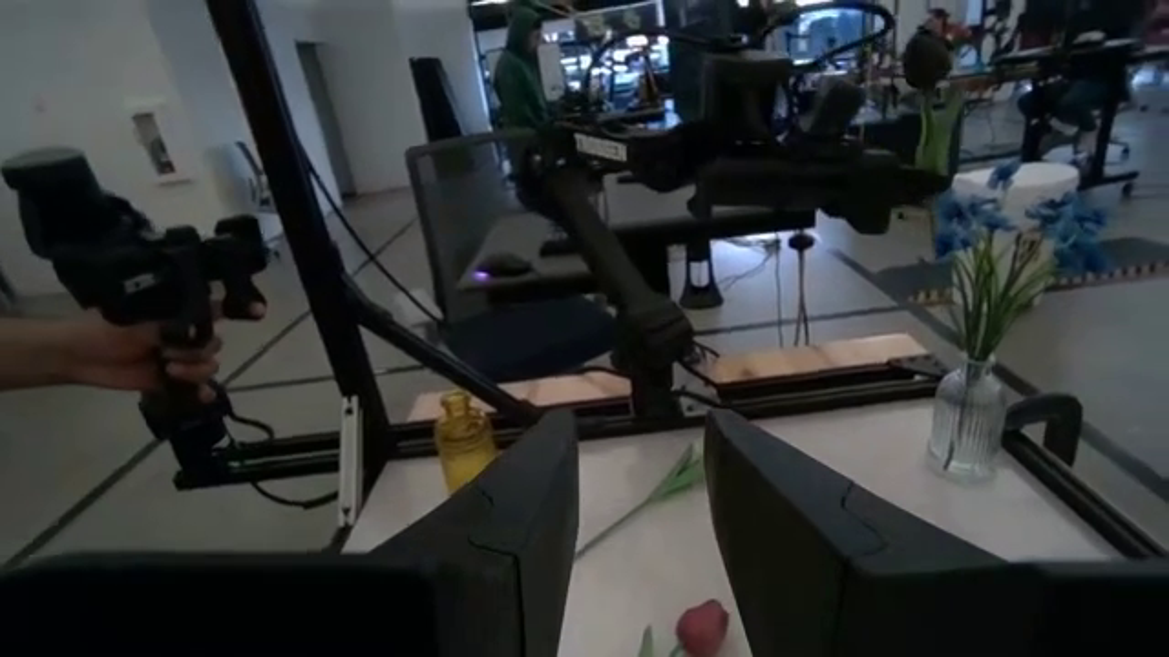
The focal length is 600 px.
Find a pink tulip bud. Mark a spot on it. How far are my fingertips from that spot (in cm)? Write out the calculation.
Where the fingertips would meet: at (646, 433), depth ≈ 10.9 cm
Pink tulip bud: at (700, 630), depth ≈ 45.5 cm
Ahead = object depth - fingertip depth = 45.5 - 10.9 = 34.6 cm
Right of the fingertips ≈ 7.5 cm
Down from the fingertips ≈ 21.1 cm
Total distance = √(ahead² + right² + down²) = √(34.6² + 7.5² + 21.1²) = 41.2 cm
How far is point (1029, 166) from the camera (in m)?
2.659
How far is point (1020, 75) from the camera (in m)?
4.088
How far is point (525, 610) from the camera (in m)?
0.062
